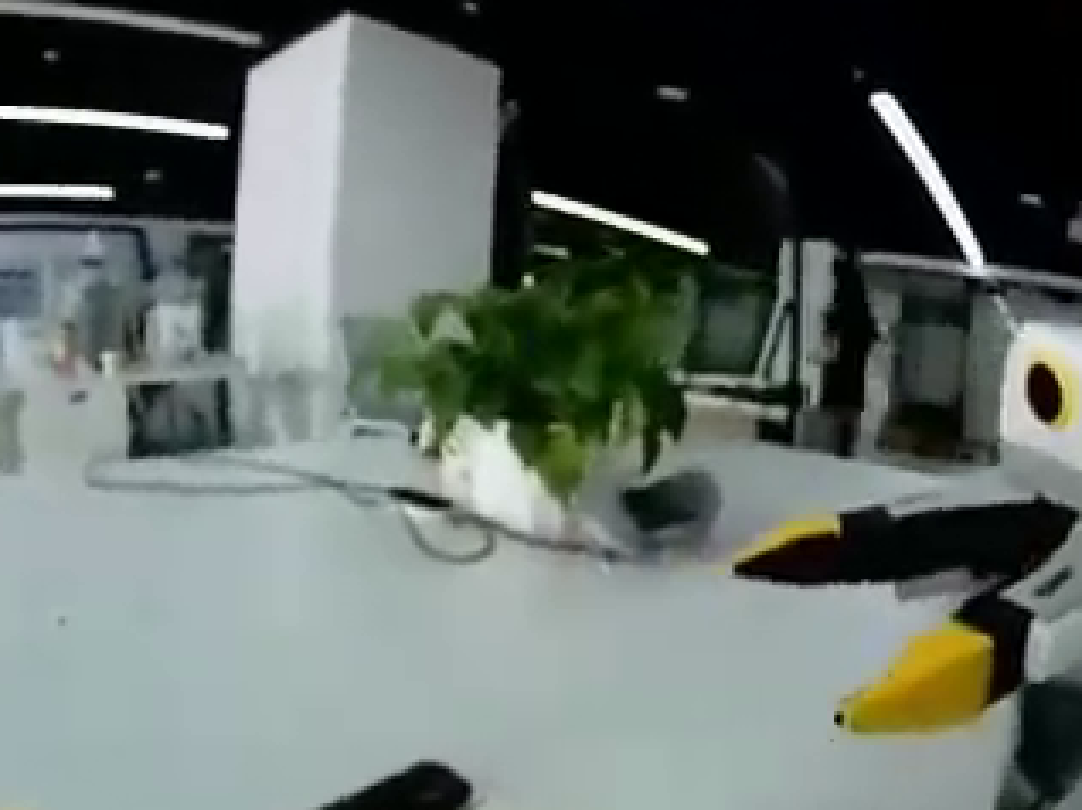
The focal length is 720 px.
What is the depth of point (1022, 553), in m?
0.21
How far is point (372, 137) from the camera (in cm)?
319.4
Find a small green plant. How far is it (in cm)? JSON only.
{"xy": [559, 359], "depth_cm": 73.2}
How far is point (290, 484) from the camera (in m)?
1.01
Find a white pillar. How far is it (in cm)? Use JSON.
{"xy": [365, 209], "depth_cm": 326.8}
